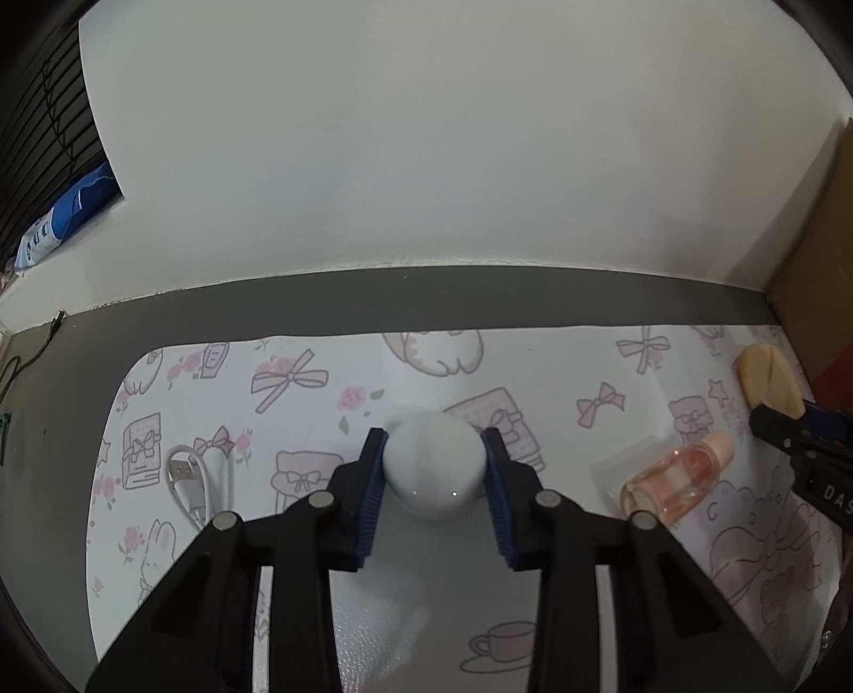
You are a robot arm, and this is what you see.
Planning a pinch grasp: is the white ball narrower than the 3.5 in finger gap?
Options: Yes | No
Answer: Yes
What's the distance from my viewpoint to the white ball?
Options: 1 in | 8 in | 4 in | 2 in
Answer: 4 in
